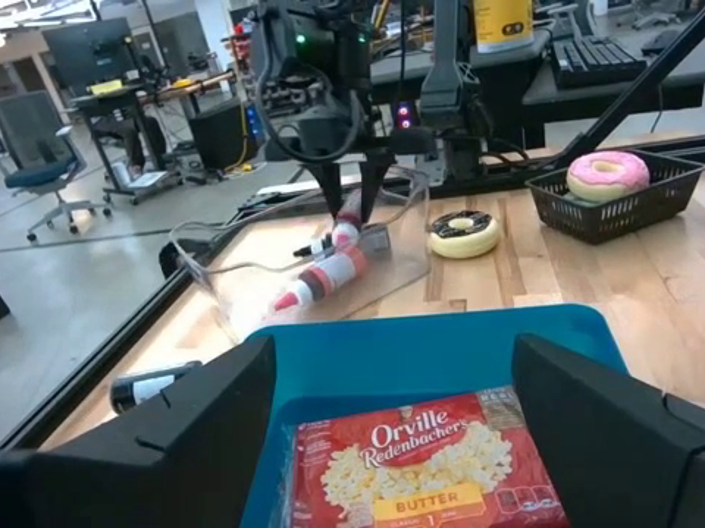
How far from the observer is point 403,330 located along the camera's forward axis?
0.349 metres

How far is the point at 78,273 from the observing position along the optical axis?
3.172 m

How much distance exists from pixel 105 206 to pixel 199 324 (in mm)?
4180

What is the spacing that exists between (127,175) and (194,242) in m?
4.233

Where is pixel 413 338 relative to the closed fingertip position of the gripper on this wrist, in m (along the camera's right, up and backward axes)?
(0.034, -0.034, -0.240)

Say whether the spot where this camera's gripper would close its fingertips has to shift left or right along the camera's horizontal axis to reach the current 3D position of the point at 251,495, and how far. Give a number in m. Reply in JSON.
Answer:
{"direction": "left", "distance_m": 0.078}

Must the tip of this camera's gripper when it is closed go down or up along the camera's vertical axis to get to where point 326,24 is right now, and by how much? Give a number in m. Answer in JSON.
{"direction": "up", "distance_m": 0.254}

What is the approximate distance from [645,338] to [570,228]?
187mm

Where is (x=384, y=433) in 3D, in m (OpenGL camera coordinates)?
(0.021, -0.114, -0.317)

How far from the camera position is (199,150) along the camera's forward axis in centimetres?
440.9

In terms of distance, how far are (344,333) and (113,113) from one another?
178.67 inches

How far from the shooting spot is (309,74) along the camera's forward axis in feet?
1.468

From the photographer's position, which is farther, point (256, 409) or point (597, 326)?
point (597, 326)

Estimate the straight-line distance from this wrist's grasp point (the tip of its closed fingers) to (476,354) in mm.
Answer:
251

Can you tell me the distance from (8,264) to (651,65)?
14.195ft

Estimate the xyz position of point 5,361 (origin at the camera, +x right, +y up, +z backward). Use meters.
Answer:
(-1.733, -0.487, -2.345)

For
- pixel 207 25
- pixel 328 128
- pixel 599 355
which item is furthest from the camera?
pixel 207 25

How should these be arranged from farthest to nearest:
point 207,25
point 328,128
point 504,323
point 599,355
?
1. point 207,25
2. point 328,128
3. point 504,323
4. point 599,355

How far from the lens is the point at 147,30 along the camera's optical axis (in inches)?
182.46

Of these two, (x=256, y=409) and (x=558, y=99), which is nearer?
(x=256, y=409)

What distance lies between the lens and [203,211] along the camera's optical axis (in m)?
3.782

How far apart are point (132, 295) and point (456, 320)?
270.6cm

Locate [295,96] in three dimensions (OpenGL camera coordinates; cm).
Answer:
(-5.4, 15.8, -44.9)

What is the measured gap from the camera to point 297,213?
789mm

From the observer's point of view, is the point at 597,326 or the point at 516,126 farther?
the point at 516,126

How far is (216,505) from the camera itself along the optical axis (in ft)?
0.239

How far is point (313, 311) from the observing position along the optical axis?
0.498m
